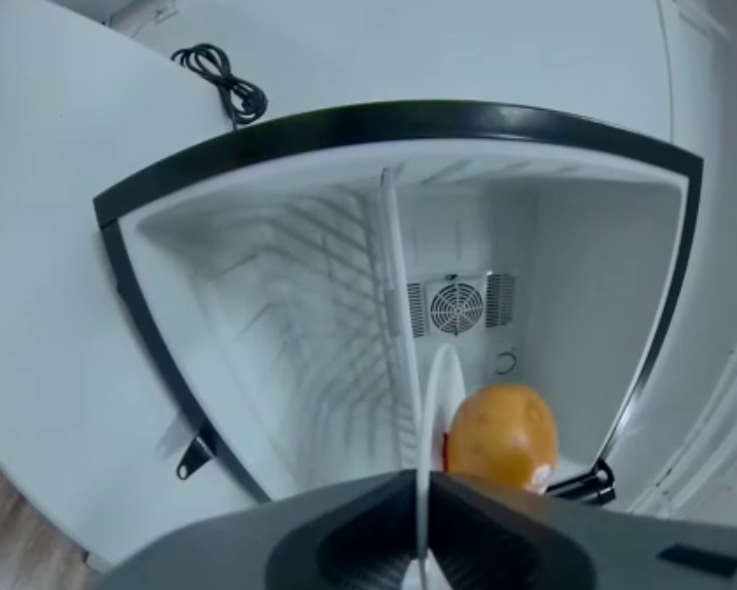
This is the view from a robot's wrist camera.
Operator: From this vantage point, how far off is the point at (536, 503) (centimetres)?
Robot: 5.5cm.
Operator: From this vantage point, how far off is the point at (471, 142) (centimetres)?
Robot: 13.0cm.
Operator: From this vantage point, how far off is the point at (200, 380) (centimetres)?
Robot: 19.4cm.
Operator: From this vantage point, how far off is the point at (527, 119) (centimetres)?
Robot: 12.3cm.
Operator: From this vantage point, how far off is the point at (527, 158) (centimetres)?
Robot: 13.5cm.
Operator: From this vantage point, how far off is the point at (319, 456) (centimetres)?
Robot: 36.0cm.
